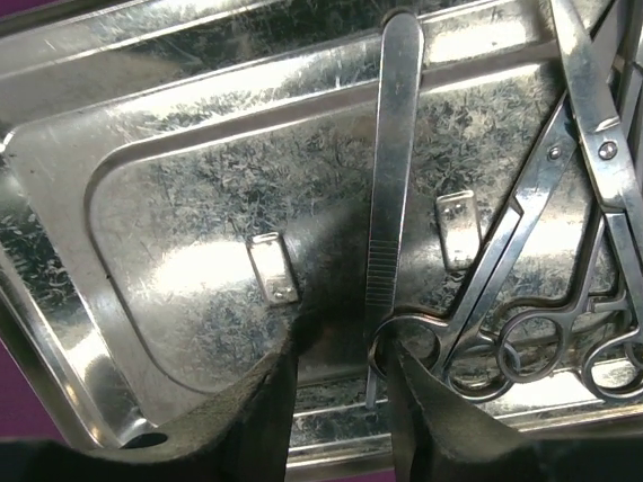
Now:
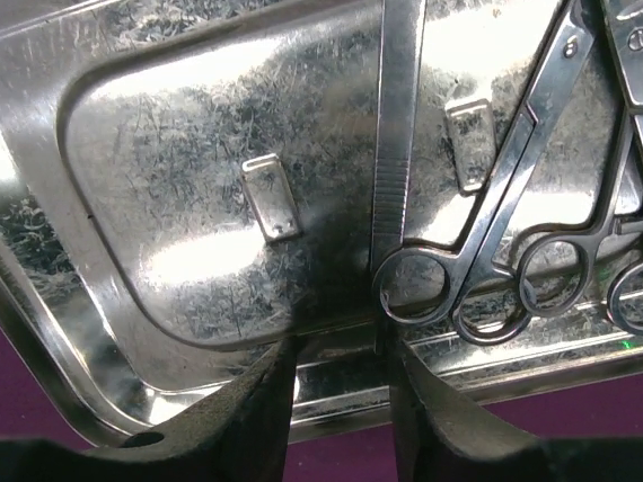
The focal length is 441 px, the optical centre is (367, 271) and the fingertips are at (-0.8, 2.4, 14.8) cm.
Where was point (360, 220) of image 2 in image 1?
[354, 291]
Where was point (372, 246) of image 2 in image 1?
[365, 314]
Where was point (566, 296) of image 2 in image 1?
[545, 362]
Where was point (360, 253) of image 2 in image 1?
[354, 320]
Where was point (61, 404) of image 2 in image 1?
[62, 424]
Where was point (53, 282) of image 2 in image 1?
[72, 332]
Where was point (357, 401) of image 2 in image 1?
[347, 448]
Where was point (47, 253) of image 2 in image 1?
[68, 307]
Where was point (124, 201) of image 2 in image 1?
[140, 265]
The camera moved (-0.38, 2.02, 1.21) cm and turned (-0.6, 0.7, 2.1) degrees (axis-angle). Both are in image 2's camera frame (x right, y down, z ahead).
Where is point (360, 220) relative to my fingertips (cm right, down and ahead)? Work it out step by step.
Same point in image 1: (354, 291)
Lens distortion: small
Corrected for the turn = (354, 291) rotated by (0.6, -0.7, -2.1) degrees = (349, 287)
Shift in y = 287 - 220 = 67 px
Pixels from centre = 287 - 271 = 16 px
Depth = (focal length * move down - pixels from centre * move ahead) / shift = (441 * 2.02 - 16 * 1.21) / 67 = (890.82 - 19.36) / 67 = 871.46 / 67 = 13.0 cm
Right of the camera = (x - centre x) * depth / focal length = (360 - 367) * 13.0 / 441 = -0.2 cm
Down from the camera = (y - centre y) * depth / focal length = (220 - 271) * 13.0 / 441 = -1.5 cm
Offset = (right, down, depth) - fingertips = (-0.2, -1.5, 13.0) - (-0.8, 2.4, 14.8) = (0.6, -3.9, -1.8) cm
Would closing now pinch that exact spot? no
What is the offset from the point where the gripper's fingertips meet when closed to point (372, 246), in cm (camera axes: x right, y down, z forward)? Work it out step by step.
Same point in image 1: (365, 314)
Lens distortion: small
Corrected for the turn = (365, 314) rotated by (0.6, -0.7, -2.1) degrees = (361, 309)
Shift in y = 309 - 246 = 63 px
Pixels from centre = 309 - 271 = 38 px
Depth = (focal length * move down - pixels from centre * move ahead) / shift = (441 * 2.02 - 38 * 1.21) / 63 = (890.82 - 45.98) / 63 = 844.84 / 63 = 13.4 cm
Right of the camera = (x - centre x) * depth / focal length = (372 - 367) * 13.4 / 441 = 0.2 cm
Down from the camera = (y - centre y) * depth / focal length = (246 - 271) * 13.4 / 441 = -0.8 cm
Offset = (right, down, depth) - fingertips = (0.2, -0.8, 13.4) - (-0.8, 2.4, 14.8) = (1.0, -3.2, -1.4) cm
Would closing now pinch that exact spot? no
